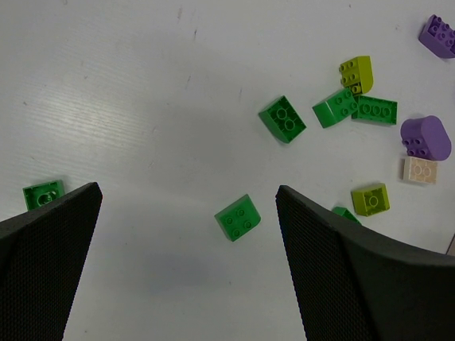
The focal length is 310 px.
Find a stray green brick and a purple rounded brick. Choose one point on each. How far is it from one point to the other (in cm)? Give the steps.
Stray green brick: at (238, 218), depth ≈ 34.3 cm
Purple rounded brick: at (425, 138), depth ≈ 40.0 cm
Gap in the image plane ≈ 26.8 cm
Depth gap = 40.0 - 34.3 = 5.7 cm
Straight-line distance = sqrt(gap in the image plane^2 + depth gap^2) = sqrt(26.8^2 + 5.7^2) = 27.4 cm
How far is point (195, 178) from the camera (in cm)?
34.9
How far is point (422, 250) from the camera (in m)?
0.076
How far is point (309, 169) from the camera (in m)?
0.388
